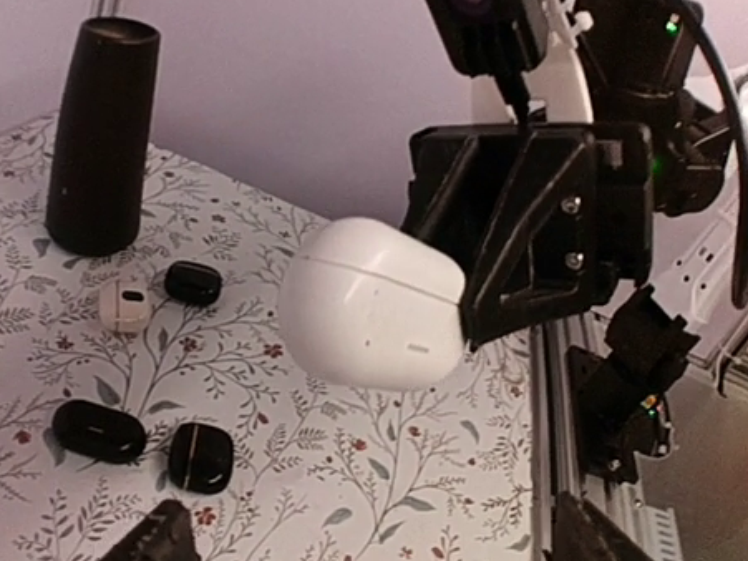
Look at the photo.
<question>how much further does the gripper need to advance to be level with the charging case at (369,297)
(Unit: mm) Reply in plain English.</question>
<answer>That'd be 43 millimeters.</answer>
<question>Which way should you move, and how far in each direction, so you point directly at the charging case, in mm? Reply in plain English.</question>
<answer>1 millimeter left and 24 millimeters up in the gripper frame.</answer>
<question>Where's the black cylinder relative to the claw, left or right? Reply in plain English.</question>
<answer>The black cylinder? left.</answer>
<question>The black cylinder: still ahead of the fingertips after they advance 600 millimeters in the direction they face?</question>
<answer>no</answer>
